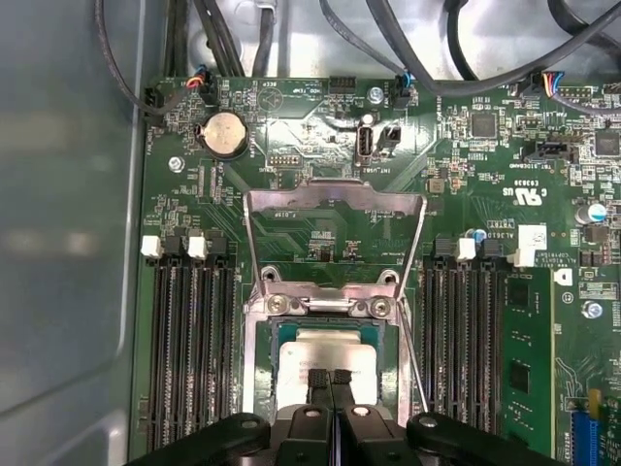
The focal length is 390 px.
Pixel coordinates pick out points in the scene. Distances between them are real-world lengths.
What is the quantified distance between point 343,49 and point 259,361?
0.162 metres

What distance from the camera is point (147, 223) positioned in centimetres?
18.3

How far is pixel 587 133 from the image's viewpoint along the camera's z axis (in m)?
0.180

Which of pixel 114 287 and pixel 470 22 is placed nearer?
pixel 114 287

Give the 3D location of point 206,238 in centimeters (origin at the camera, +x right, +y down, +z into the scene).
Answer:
(-4.8, 0.0, 18.2)

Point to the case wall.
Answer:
[67,244]

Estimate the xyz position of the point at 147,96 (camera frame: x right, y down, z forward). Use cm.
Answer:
(-7.5, -6.5, 17.8)

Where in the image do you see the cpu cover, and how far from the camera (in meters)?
(335, 188), 0.176 meters

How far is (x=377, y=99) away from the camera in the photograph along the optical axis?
0.599ft

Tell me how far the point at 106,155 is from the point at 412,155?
0.135 metres

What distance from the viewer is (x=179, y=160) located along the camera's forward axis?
18.3 cm

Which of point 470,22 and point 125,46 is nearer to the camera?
point 125,46

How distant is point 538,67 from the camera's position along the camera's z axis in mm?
173

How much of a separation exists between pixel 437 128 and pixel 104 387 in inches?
7.38

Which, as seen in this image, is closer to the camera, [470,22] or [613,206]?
[613,206]

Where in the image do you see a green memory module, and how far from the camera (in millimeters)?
(524, 359), 155 millimeters

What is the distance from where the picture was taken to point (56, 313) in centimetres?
13.0

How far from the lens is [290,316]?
17.3 cm

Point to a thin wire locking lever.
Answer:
(415, 363)

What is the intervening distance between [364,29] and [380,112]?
52mm

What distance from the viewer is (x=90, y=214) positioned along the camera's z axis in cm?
14.8
